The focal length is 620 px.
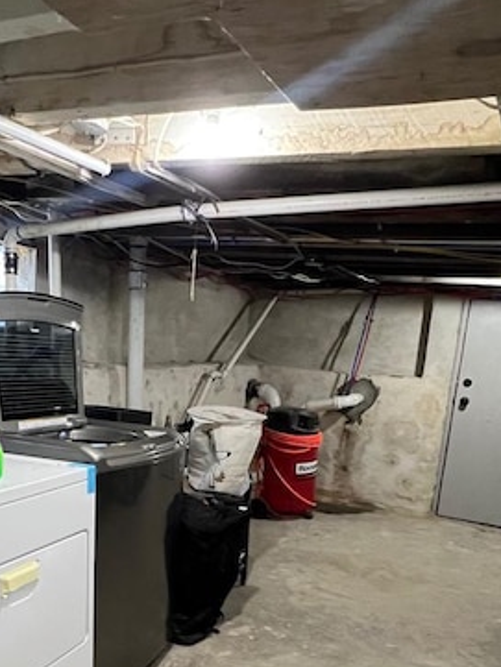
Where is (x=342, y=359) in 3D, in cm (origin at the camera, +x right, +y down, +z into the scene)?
(74, 29, 541)

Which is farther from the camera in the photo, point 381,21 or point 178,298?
point 178,298

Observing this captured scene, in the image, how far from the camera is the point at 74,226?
115 inches

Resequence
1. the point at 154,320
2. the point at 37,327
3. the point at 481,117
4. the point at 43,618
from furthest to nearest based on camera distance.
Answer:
1. the point at 154,320
2. the point at 37,327
3. the point at 481,117
4. the point at 43,618

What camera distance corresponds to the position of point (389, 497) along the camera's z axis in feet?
16.9

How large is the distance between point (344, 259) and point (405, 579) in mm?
2077

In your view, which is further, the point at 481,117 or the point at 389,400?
the point at 389,400

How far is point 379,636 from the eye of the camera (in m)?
2.81

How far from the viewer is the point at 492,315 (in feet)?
16.6

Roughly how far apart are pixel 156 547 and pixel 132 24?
1702 mm

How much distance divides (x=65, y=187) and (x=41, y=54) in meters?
1.09

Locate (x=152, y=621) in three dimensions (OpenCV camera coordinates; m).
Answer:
(-0.39, 1.17, 2.29)

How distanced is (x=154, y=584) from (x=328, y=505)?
121 inches

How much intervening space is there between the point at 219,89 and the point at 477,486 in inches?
164

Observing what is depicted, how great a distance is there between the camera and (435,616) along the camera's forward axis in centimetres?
311

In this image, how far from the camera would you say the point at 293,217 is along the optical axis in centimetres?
309

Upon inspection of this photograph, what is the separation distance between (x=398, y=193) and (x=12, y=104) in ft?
4.39

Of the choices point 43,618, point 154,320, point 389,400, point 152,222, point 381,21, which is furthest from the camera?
point 389,400

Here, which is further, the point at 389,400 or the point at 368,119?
the point at 389,400

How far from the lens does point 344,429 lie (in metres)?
5.32

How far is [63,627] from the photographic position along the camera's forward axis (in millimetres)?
1730

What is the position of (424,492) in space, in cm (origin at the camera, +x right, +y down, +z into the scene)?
(140, 135, 509)

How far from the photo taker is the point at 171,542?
2421 millimetres
